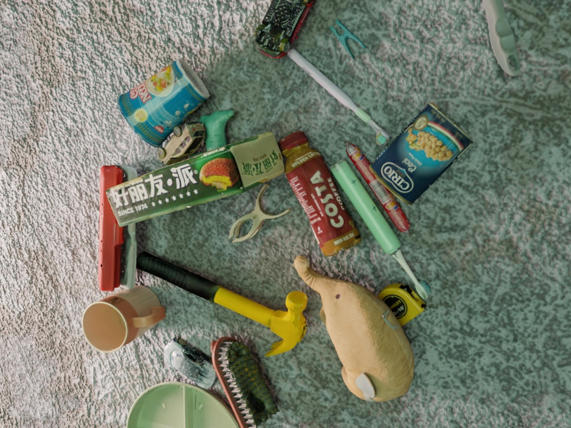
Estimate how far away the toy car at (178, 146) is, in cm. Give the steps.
Edges: (157, 153), (205, 130)
Physical size: about 8.0 cm
Size in pixels = sqrt((205 - 157)^2 + (153 - 130)^2) = 53 px
Focal length: about 550 px
Depth = focal length * physical size / size in pixels = 550 * 8.0 / 53 = 83.0 cm
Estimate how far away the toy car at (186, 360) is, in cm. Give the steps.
Edges: (166, 345), (216, 378)
Physical size: about 9.8 cm
Size in pixels = sqrt((216 - 166)^2 + (378 - 345)^2) = 60 px
Depth = focal length * physical size / size in pixels = 550 * 9.8 / 60 = 89.8 cm
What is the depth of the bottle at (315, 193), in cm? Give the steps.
Edges: (288, 134), (343, 249)
Physical size: about 17.7 cm
Size in pixels = sqrt((343 - 288)^2 + (249 - 134)^2) = 127 px
Depth = focal length * physical size / size in pixels = 550 * 17.7 / 127 = 76.7 cm
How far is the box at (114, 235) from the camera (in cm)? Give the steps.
Edges: (117, 165), (117, 287)
Physical size: about 19.9 cm
Size in pixels = 287 - 165 = 122 px
Depth = focal length * physical size / size in pixels = 550 * 19.9 / 122 = 89.7 cm
